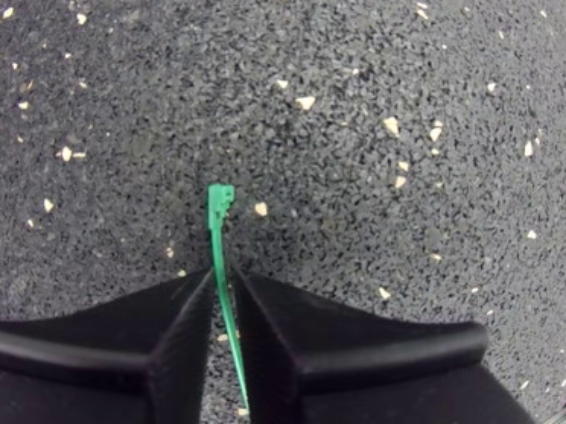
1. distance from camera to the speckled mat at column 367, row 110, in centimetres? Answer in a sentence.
The range from the camera to the speckled mat at column 367, row 110 is 11.6 cm.
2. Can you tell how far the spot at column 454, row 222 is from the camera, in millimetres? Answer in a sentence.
Seen from the camera, the spot at column 454, row 222 lies at a depth of 121 mm.
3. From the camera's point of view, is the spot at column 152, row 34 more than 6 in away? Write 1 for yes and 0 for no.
0
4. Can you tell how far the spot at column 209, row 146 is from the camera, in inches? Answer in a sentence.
Relative to the camera, the spot at column 209, row 146 sits at a depth of 4.5 in.
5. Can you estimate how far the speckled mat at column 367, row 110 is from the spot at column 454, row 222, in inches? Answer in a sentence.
A straight line from the spot at column 454, row 222 to the speckled mat at column 367, row 110 would be 2.1 in long.
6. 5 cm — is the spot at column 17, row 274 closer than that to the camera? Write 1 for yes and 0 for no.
0
